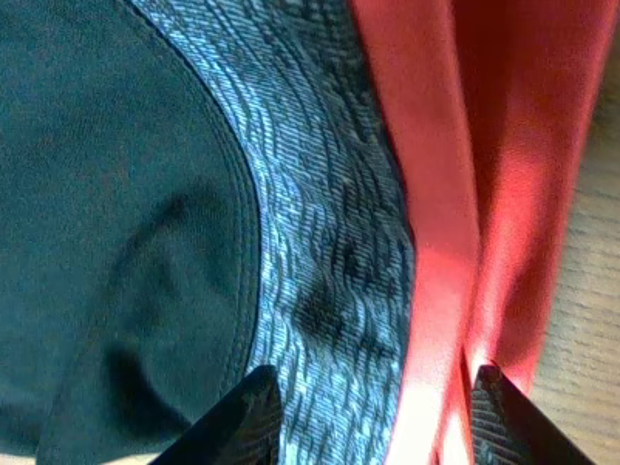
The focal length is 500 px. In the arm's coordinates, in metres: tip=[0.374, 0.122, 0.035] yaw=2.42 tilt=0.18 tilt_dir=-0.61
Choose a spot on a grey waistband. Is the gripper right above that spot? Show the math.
Grey waistband: at (336, 210)
Spot straight below the gripper: (403, 297)
Offset right in the image ≈ -0.018 m
Offset up in the image ≈ 0.019 m
Image right, in the arm's axes = (cos(yaw), sin(yaw)) = (cos(2.42), sin(2.42)) = (-0.751, 0.661)
Image up, in the arm's axes = (-sin(yaw), cos(yaw)) = (-0.661, -0.751)
Move = offset right · image right + offset up · image up = -0.018 · (-0.751, 0.661) + 0.019 · (-0.661, -0.751) = (0.001, -0.026) m
Target = tip + move = (0.374, 0.122) + (0.001, -0.026) = (0.375, 0.096) m
Distance to move = √(0.001² + (-0.026)²) = 0.026 m
Lined up (within 0.02 m)? 0.026 ≥ 0.02, so no
